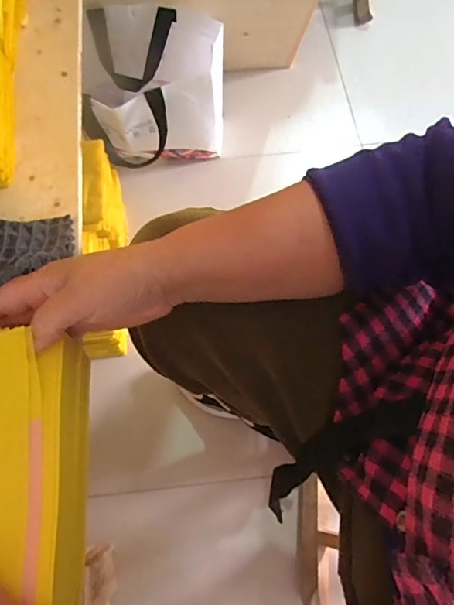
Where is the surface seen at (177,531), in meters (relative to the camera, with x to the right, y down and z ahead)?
(-0.077, 0.347, 0.705)

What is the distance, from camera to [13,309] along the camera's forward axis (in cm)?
30.4

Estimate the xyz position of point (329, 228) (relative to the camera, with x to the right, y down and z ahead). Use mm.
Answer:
(67, -49, 298)

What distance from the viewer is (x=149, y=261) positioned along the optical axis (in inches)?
11.62

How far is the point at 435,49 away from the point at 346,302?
127.2cm

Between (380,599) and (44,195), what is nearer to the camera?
(380,599)

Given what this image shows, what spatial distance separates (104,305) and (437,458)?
0.638ft

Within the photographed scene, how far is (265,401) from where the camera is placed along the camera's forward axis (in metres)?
0.378

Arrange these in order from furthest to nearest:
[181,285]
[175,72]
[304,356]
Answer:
1. [175,72]
2. [304,356]
3. [181,285]

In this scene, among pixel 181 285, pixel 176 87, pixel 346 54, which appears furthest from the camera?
pixel 346 54

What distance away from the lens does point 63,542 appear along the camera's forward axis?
28.8 centimetres

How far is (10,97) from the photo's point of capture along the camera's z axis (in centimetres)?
42.1

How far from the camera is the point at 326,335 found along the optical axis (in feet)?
1.161

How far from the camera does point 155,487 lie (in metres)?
0.718

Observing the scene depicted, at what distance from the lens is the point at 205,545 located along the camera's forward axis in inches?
27.67

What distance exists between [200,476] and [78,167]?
516mm

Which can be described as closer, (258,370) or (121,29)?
(258,370)

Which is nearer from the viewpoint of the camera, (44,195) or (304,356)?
(304,356)

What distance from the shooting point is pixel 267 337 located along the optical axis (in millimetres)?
355

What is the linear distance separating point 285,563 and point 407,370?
0.501m

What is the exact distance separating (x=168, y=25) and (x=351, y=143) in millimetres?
464

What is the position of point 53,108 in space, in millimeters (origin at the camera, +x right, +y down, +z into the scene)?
(-179, -200, 444)

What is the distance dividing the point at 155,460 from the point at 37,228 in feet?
1.529
